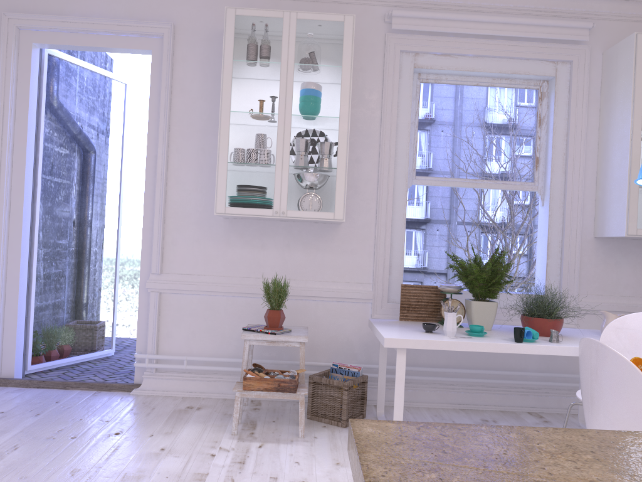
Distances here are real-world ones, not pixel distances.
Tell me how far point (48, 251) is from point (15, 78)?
1262 millimetres

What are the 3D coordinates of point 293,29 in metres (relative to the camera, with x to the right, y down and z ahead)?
(-0.18, -1.33, 3.49)

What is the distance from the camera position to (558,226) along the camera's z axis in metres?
3.97

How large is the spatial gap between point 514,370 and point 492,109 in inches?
74.2

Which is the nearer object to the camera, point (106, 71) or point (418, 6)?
point (418, 6)

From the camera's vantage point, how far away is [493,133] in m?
4.08

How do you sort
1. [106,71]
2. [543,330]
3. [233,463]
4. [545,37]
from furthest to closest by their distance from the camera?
[106,71] > [545,37] > [543,330] > [233,463]

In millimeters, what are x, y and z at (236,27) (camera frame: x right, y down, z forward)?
(-529, -1335, 3486)

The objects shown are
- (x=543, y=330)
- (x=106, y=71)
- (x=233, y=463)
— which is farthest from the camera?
(x=106, y=71)

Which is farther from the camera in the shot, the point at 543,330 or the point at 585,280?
the point at 585,280

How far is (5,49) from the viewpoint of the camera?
381 cm

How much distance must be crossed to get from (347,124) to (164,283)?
1652 mm

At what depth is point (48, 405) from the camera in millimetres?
3448

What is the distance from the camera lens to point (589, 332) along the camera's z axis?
347cm

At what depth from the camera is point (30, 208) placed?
3986 millimetres

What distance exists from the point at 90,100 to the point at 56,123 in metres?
0.41

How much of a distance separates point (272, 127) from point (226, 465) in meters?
1.98

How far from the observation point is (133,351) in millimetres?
5161

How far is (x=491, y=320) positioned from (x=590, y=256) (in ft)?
3.73

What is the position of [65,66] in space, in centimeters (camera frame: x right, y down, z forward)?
(-196, -134, 427)

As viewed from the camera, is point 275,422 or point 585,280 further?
point 585,280

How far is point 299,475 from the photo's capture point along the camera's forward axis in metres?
2.61

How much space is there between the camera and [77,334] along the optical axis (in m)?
4.49
